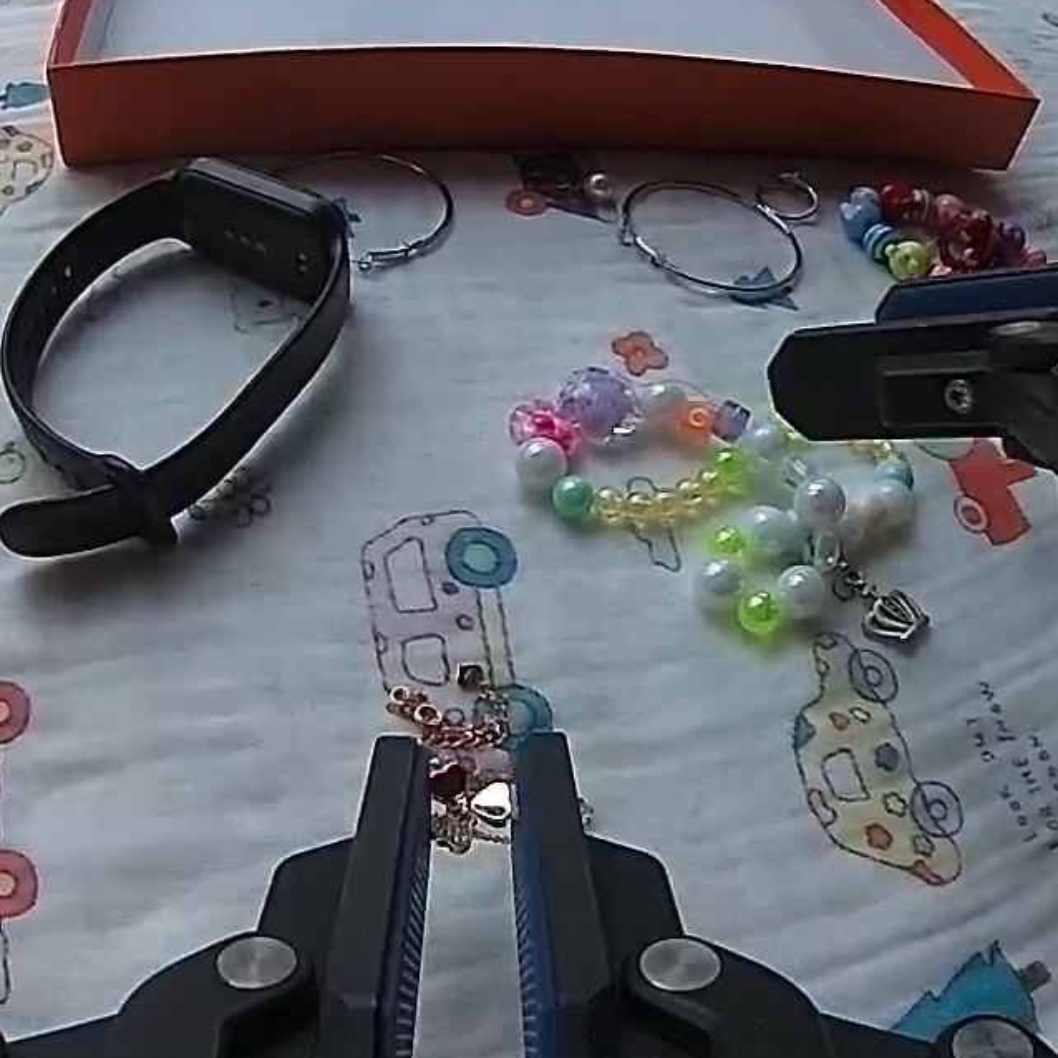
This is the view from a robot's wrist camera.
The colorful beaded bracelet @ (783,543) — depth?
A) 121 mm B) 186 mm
B
